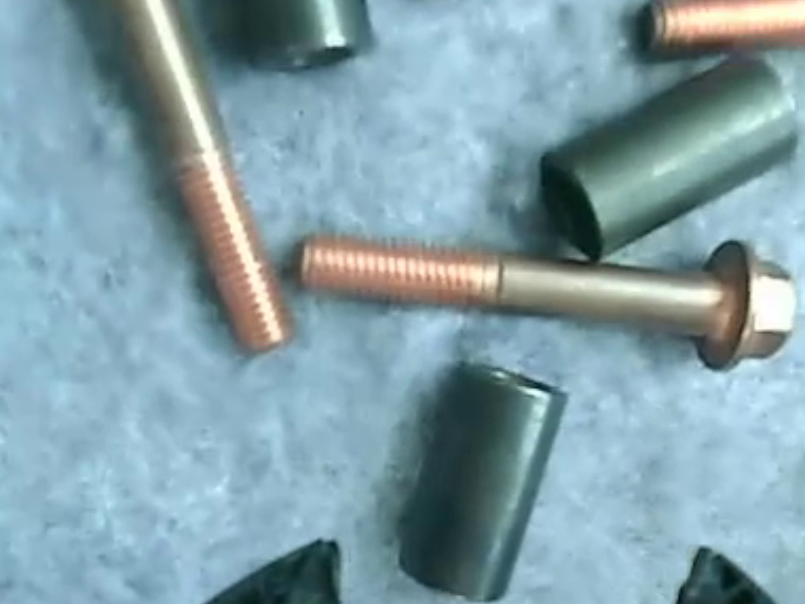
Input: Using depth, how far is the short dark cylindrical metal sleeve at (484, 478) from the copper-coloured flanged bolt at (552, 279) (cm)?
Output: 3.1cm.
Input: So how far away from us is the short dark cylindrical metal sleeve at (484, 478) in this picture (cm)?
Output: 14.2cm.
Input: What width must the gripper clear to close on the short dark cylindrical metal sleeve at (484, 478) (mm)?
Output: 19mm.
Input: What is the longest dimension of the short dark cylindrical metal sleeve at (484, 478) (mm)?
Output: 35mm.
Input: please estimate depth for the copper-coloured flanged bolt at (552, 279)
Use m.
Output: 0.143m.
